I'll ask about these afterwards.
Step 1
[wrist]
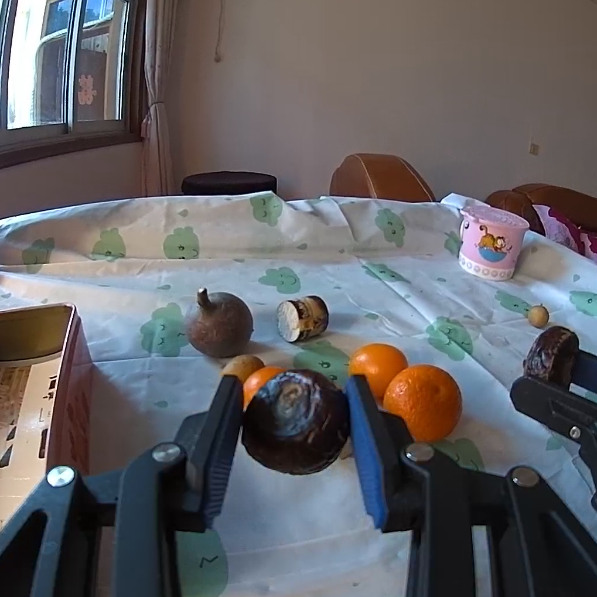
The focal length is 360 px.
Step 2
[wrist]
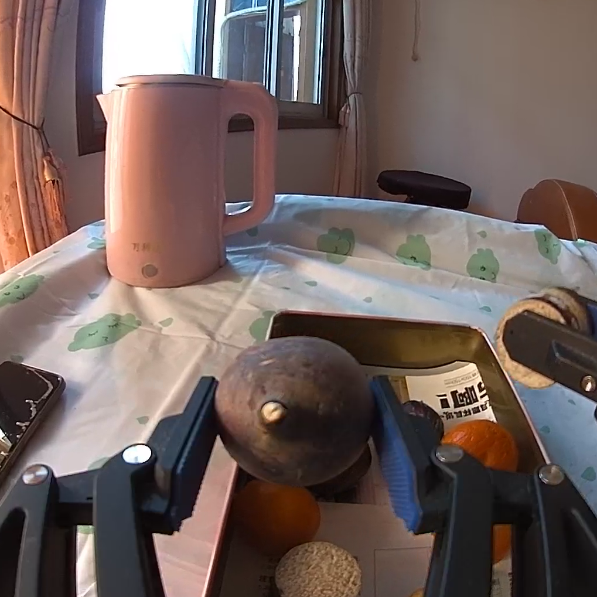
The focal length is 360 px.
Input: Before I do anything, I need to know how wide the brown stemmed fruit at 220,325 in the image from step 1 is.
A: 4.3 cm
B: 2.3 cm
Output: A: 4.3 cm
